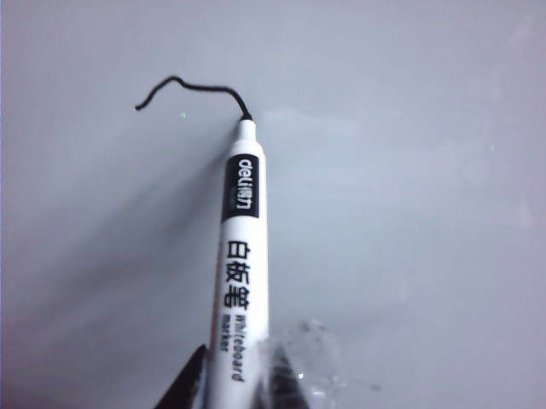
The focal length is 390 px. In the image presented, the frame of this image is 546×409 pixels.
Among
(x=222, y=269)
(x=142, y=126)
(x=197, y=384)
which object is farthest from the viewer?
(x=142, y=126)

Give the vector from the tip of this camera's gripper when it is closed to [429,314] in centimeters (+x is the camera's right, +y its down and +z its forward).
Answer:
(7.8, 1.4, 8.1)

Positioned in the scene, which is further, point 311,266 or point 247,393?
point 311,266

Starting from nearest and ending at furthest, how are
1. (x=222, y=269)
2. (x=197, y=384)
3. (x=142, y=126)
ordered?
(x=197, y=384)
(x=222, y=269)
(x=142, y=126)

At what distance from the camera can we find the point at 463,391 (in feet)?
0.639

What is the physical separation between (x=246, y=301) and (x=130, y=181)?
11.3 centimetres

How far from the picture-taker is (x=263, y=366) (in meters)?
0.088

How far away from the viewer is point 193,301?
0.212 metres

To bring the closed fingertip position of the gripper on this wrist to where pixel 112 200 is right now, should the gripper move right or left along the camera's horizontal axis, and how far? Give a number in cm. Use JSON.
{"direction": "left", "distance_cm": 7.4}

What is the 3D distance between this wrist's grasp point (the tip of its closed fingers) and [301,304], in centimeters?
10.3

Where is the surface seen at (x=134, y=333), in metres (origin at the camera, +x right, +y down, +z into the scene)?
(-0.086, 0.078, 0.235)

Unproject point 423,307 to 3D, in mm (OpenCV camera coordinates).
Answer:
(66, 47, 176)

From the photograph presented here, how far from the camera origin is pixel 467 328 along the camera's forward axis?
0.175 meters

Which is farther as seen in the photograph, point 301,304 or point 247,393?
point 301,304

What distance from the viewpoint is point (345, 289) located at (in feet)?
0.602

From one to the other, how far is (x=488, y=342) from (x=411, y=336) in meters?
0.033

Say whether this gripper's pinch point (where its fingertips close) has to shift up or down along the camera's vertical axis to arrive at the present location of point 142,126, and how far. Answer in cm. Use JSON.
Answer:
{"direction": "up", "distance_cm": 7.1}

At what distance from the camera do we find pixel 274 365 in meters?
0.089

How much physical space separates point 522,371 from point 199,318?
6.37 inches

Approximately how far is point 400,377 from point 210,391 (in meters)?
0.153

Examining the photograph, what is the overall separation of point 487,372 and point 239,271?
150 millimetres

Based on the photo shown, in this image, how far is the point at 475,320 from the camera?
0.565 ft

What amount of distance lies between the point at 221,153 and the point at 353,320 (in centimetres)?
10.3

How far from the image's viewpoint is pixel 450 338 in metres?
0.180

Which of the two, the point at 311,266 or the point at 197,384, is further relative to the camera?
the point at 311,266

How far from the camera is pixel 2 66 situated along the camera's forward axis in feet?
0.562

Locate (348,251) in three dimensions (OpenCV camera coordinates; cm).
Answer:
(3.2, 2.2, 17.3)
